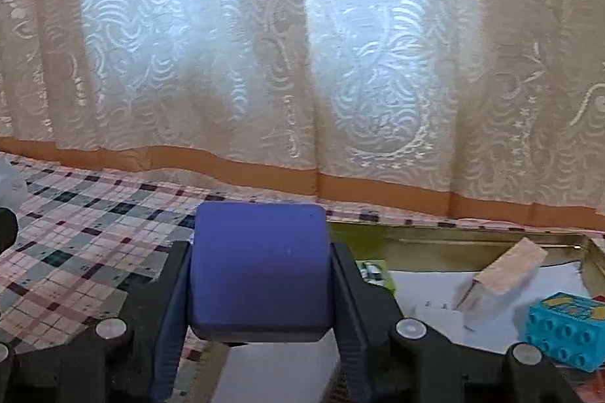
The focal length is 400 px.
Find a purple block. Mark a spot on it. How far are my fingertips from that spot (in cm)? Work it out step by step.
Where the fingertips would meet: pixel (260, 259), depth ≈ 12.9 cm
Purple block: pixel (261, 271), depth ≈ 10.5 cm
Ahead = object depth - fingertip depth = 10.5 - 12.9 = -2.4 cm
Right of the fingertips ≈ 0.0 cm
Down from the fingertips ≈ -0.3 cm
Distance = √(ahead² + right² + down²) = √((-2.4)² + 0.0² + (-0.3)²) = 2.4 cm
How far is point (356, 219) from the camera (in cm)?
40.4
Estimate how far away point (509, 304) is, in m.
0.249
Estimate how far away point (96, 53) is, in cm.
44.6
